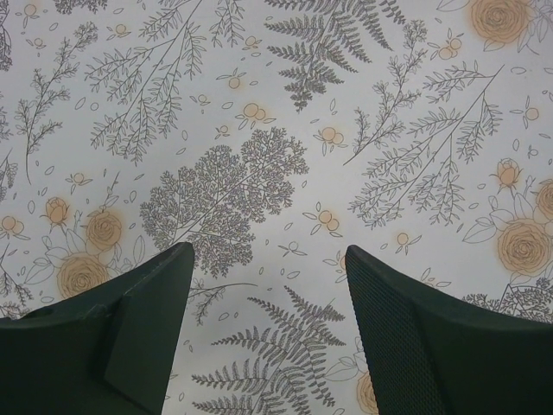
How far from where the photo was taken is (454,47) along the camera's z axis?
0.814 feet

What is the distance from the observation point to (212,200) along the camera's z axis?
9.86 inches

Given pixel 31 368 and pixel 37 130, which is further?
pixel 37 130

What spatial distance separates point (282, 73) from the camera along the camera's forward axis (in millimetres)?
251

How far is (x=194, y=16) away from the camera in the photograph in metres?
0.253

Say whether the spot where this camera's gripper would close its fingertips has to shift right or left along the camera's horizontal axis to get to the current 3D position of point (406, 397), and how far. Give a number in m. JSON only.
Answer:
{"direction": "right", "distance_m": 0.035}

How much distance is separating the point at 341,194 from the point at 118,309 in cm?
19.3

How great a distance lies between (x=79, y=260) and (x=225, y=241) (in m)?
0.111

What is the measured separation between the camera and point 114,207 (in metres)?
0.252

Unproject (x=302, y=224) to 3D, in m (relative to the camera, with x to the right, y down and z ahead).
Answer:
(0.024, 0.010, 0.248)

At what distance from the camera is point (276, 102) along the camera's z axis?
0.822ft

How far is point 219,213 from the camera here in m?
0.250

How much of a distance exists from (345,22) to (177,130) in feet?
0.487

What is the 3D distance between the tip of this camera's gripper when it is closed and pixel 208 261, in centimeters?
11.1

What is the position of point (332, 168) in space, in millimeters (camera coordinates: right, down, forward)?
(46, -31, 249)

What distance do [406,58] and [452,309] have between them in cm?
22.6

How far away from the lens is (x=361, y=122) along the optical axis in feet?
0.816

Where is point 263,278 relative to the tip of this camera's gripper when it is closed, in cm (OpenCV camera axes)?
(-0.3, 3.2, 9.9)

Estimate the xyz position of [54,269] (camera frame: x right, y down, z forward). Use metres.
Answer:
(-0.162, 0.044, 0.253)

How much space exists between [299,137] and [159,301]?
0.174 metres

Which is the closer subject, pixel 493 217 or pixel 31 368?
pixel 31 368

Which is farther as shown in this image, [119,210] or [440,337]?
[119,210]

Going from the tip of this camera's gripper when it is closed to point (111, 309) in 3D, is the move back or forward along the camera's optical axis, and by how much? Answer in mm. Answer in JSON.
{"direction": "back", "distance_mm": 72}

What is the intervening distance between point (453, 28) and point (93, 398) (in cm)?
30.4

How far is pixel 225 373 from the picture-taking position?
0.248m
